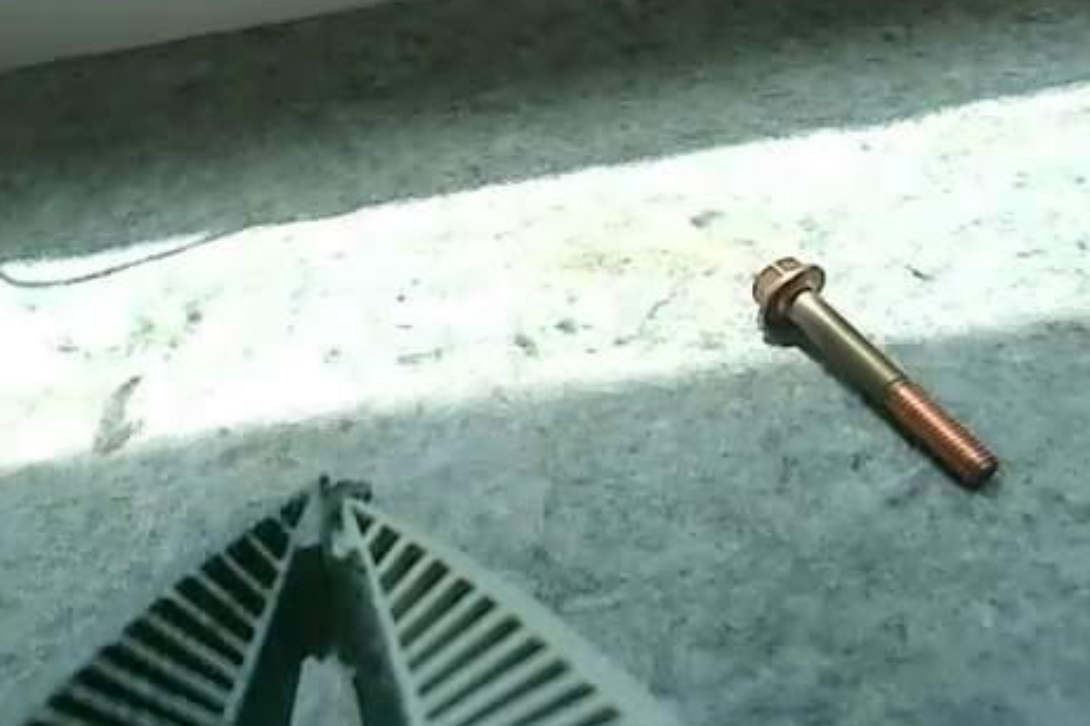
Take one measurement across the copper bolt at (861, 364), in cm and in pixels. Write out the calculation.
Physical size: about 7.4 cm
Edges: (765, 268), (980, 483)
Size in the image = sqrt((980 - 765)^2 + (483 - 268)^2) = 304 px
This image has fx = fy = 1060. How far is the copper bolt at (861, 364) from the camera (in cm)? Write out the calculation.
Depth = focal length * physical size / size in the image = 1060 * 7.4 / 304 = 25.8 cm
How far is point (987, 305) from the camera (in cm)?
28.7
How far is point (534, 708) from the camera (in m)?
0.091
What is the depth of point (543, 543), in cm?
25.3
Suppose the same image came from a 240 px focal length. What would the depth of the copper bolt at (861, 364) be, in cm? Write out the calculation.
Depth = focal length * physical size / size in the image = 240 * 7.4 / 304 = 5.8 cm
